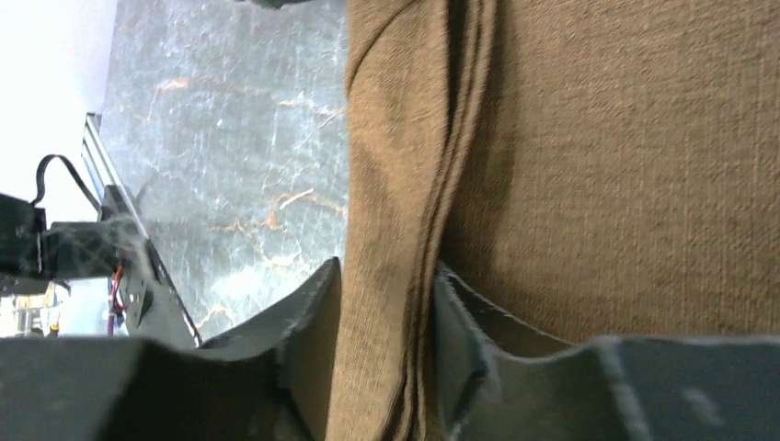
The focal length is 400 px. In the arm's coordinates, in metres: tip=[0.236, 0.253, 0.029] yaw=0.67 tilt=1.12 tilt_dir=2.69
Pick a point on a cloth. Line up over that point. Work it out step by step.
Cloth: pixel (564, 121)
Where the gripper would land: (385, 266)
Gap right in the picture ≈ 0.062 m
Gap up in the picture ≈ 0.045 m
Picture right, in the arm's axes = (cos(yaw), sin(yaw)) = (cos(0.67), sin(0.67)) = (0.784, 0.621)
Picture up, in the arm's axes = (-sin(yaw), cos(yaw)) = (-0.621, 0.784)
Move = gap right · picture right + gap up · picture up = 0.062 · (0.784, 0.621) + 0.045 · (-0.621, 0.784) = (0.021, 0.074) m
Target = tip + move = (0.236, 0.253) + (0.021, 0.074) = (0.257, 0.327) m
Distance to move = √(0.021² + 0.074²) = 0.077 m
Already lined up (within 0.02 m)? 0.077 ≥ 0.02, so no
